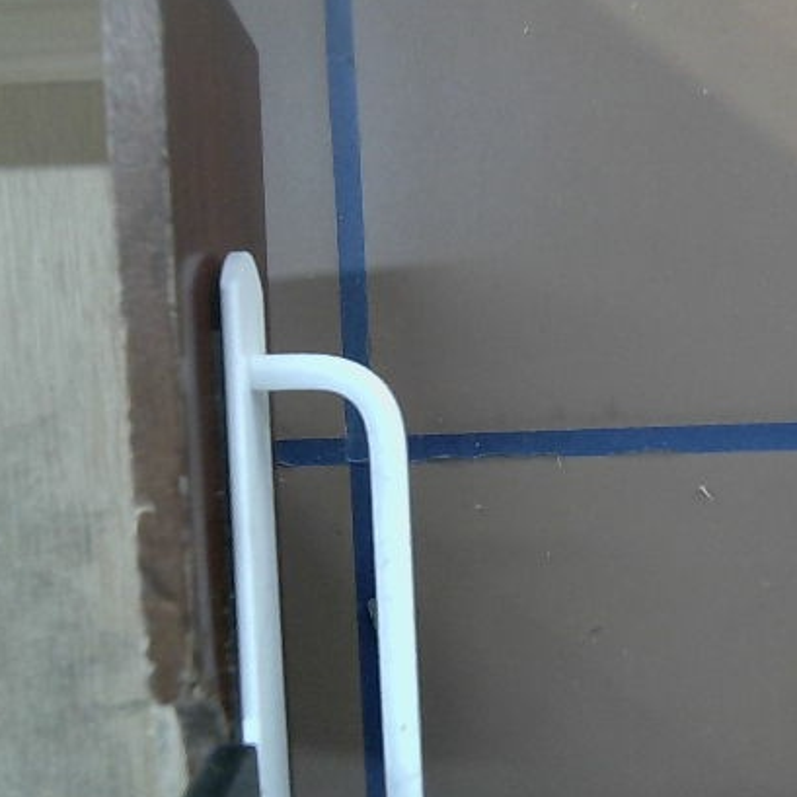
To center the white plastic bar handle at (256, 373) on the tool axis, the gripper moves 0.052 metres to the left and 0.067 metres up.
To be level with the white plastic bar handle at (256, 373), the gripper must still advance 0.023 metres.
